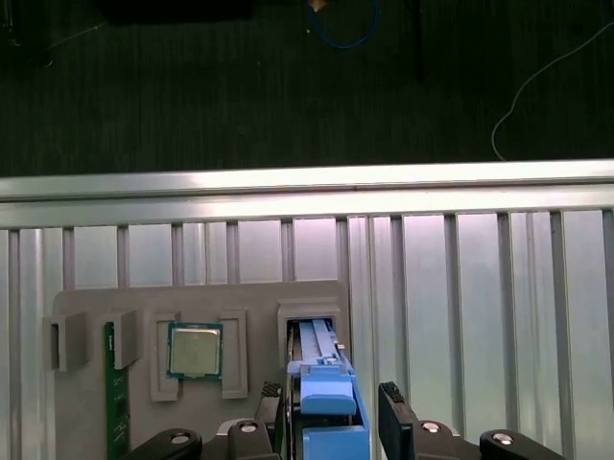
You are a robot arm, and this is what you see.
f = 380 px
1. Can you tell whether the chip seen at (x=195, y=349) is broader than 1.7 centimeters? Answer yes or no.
Yes
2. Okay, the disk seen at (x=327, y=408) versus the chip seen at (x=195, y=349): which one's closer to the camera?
disk
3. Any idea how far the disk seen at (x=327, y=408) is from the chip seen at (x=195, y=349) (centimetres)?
16.0
